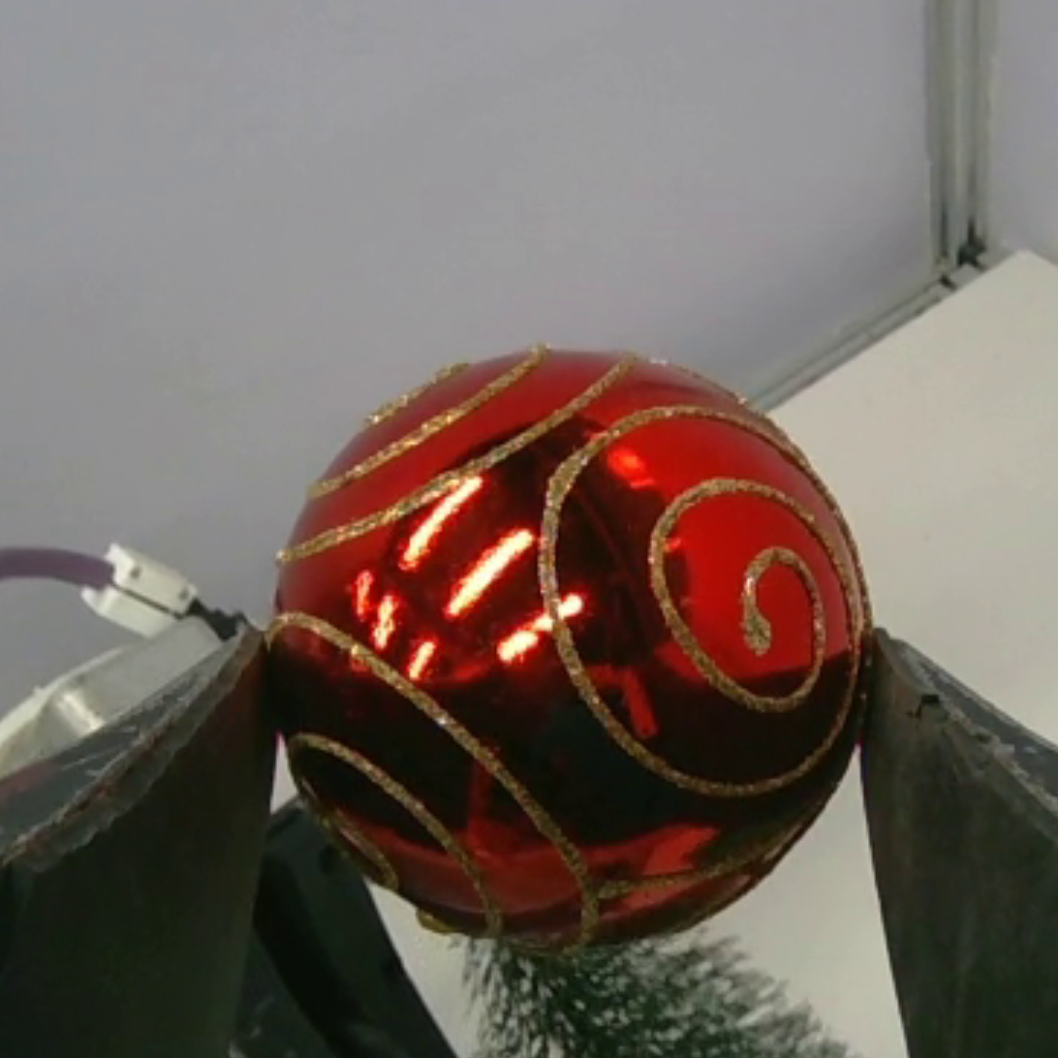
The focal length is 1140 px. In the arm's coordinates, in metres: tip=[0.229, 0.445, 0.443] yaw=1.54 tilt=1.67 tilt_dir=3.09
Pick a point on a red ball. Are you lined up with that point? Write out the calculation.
Red ball: at (571, 626)
Going straight down, the gripper lands at: (578, 666)
Offset right in the image ~ 0.006 m
Offset up in the image ~ -0.019 m (as if seen from straight overhead; perspective puts the point's pixel above the landing spot)
Image right, in the arm's axes = (cos(yaw), sin(yaw)) = (cos(1.54), sin(1.54)) = (0.031, 1.000)
Image up, in the arm's axes = (-sin(yaw), cos(yaw)) = (-1.000, 0.031)
Move = offset right * image right + offset up * image up = 0.006 * (0.031, 1.000) + (-0.019) * (-1.000, 0.031) = (0.019, 0.005) m
Target = tip + move = (0.229, 0.445) + (0.019, 0.005) = (0.248, 0.450) m
Length of the move = sqrt(0.019**2 + 0.005**2) = 0.01965 m
Lined up (within 0.02 m)? 0.01965 < 0.02, so yes
